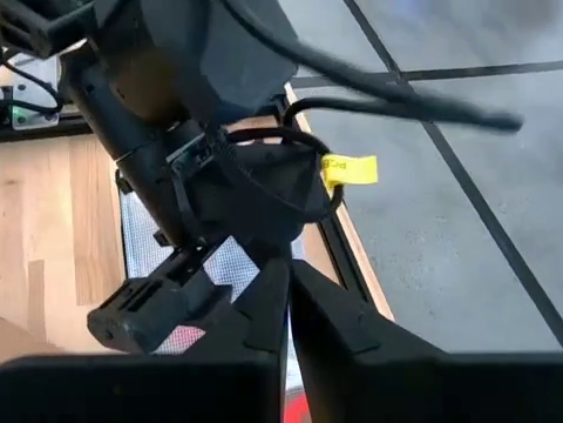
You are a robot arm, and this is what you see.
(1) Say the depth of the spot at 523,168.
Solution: 176.6 cm
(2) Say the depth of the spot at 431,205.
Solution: 155.1 cm
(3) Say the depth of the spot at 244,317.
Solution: 6.9 cm
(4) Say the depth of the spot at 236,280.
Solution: 40.1 cm
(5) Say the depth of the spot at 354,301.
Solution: 7.8 cm
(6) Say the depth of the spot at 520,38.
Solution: 234.6 cm
